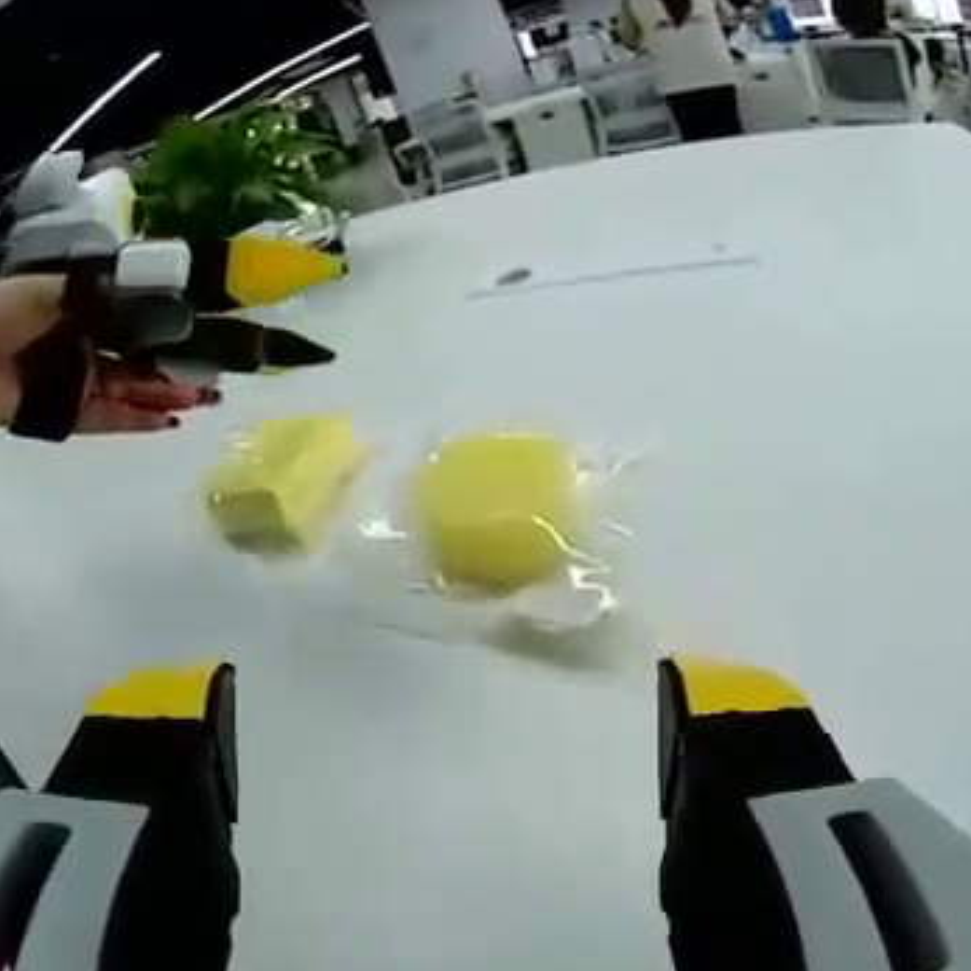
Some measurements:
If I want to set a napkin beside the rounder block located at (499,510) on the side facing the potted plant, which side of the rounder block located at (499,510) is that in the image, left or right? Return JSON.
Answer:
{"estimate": "left"}
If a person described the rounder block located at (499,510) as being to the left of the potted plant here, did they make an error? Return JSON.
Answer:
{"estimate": "yes"}
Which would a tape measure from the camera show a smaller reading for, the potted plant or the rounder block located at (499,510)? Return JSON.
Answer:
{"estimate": "the rounder block"}
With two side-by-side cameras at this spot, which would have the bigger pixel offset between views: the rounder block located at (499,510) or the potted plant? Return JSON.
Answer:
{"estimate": "the rounder block"}
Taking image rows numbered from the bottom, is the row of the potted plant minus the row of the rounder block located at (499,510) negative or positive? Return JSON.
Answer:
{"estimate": "positive"}
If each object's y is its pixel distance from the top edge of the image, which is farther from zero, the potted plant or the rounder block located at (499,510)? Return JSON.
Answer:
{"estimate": "the rounder block"}
